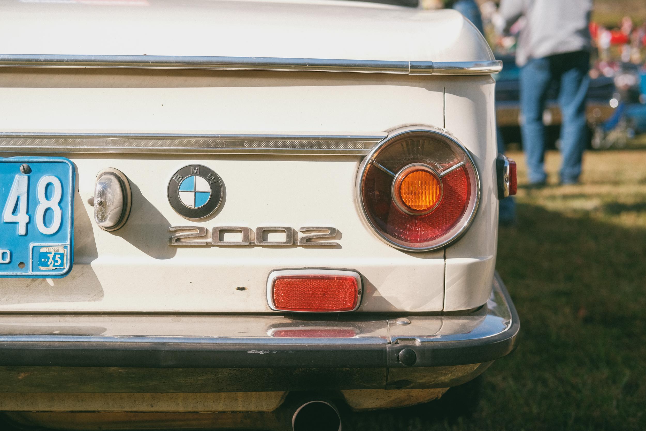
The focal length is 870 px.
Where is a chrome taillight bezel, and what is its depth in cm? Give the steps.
Pixel: (451, 231)
Endpoints: (379, 142), (458, 237)
Size in the image = √((458 − 379)² + (237 − 142)²) = 124 px
Real size ≈ 15.7 cm
Depth = focal length × real size / size in the image = 870 × 15.7 / 124 = 110.2 cm
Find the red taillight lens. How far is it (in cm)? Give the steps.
Pixel: (418, 189)
Endpoints: (413, 250), (425, 131)
Size in the image = √((425 − 413)² + (250 − 131)²) = 120 px
Real size ≈ 15.1 cm
Depth = focal length × real size / size in the image = 870 × 15.1 / 120 = 109.5 cm
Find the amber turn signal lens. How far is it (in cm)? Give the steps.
Pixel: (417, 189)
Endpoints: (414, 214), (420, 163)
Size in the image = √((420 − 414)² + (214 − 163)²) = 51 px
Real size ≈ 6.5 cm
Depth = focal length × real size / size in the image = 870 × 6.5 / 51 = 110.9 cm
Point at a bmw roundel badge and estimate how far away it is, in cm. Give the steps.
Pixel: (195, 192)
Endpoints: (170, 203), (221, 180)
Size in the image = √((221 − 170)² + (203 − 180)²) = 56 px
Real size ≈ 7.0 cm
Depth = focal length × real size / size in the image = 870 × 7.0 / 56 = 108.8 cm
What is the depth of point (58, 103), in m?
1.089
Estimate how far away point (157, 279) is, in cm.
110.3
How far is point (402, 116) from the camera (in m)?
1.106
